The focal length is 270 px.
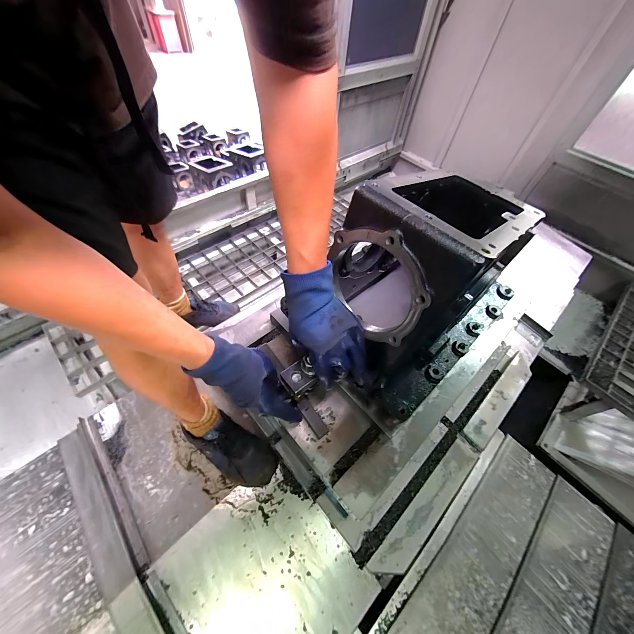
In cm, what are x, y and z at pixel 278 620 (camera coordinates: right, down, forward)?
(-7.2, 57.0, 50.9)

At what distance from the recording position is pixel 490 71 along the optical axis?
1.328 meters

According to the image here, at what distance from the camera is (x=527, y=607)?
0.725 m

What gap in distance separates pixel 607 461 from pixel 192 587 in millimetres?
1439

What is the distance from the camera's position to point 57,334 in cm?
91.8

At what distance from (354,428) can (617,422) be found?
134.5 centimetres

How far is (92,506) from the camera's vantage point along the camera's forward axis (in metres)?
0.583

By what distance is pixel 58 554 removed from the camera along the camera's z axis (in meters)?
0.536

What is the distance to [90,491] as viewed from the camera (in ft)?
1.967

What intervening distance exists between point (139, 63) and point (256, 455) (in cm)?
70.3

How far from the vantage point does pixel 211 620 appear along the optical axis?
496mm

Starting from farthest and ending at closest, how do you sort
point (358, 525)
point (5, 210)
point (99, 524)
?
point (99, 524)
point (358, 525)
point (5, 210)

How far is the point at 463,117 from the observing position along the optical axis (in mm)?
1484

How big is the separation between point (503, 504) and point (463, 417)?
1.734 feet

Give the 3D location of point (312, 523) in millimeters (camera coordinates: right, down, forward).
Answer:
(-9, 448, 588)

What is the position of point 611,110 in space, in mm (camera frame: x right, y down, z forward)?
(1235, -868, 1137)

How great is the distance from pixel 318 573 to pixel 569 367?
137.3 cm

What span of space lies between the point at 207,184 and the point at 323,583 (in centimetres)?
171.1

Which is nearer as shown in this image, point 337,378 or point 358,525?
point 337,378

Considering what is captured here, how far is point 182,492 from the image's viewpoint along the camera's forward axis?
59.9 cm

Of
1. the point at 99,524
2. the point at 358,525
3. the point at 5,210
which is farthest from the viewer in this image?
the point at 99,524

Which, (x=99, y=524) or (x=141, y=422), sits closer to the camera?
(x=99, y=524)

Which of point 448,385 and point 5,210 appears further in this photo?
point 448,385
